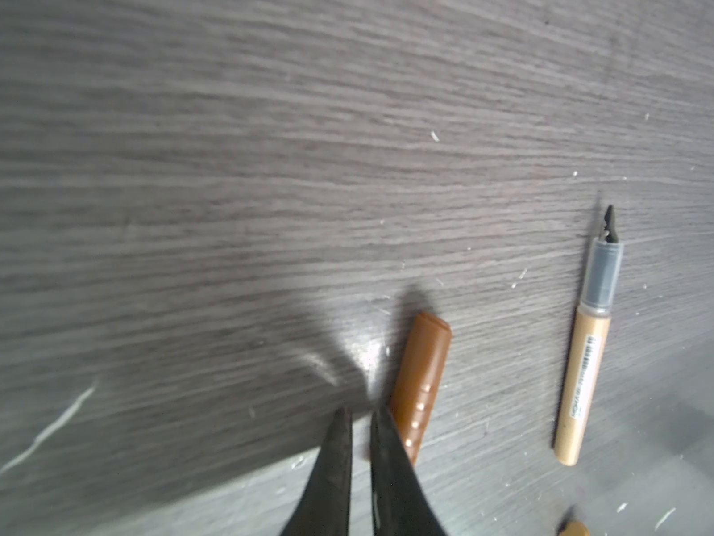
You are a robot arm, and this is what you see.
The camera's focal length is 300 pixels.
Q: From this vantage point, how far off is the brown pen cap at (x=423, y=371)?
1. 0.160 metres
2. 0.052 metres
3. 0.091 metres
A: 3.
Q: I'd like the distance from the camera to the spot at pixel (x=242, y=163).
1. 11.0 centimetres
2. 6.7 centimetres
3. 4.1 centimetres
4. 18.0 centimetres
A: 2.
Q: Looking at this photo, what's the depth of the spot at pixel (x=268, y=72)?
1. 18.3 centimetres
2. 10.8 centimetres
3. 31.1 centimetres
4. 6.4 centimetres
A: 4.
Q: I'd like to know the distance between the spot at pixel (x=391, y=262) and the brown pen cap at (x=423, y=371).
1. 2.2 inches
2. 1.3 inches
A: 2.
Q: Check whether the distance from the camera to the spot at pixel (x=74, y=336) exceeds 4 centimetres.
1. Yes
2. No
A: 1.
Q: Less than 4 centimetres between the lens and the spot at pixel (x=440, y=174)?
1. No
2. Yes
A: 1.
